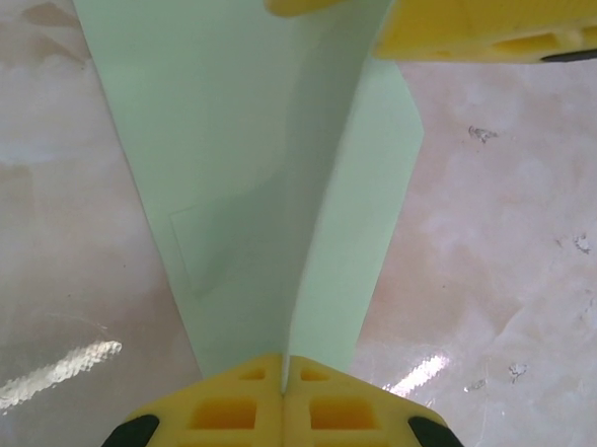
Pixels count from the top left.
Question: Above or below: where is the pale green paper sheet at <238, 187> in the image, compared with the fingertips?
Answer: Above

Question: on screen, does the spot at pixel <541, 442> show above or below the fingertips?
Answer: Below

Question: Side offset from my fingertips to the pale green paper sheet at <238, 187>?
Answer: Left 1.4 cm

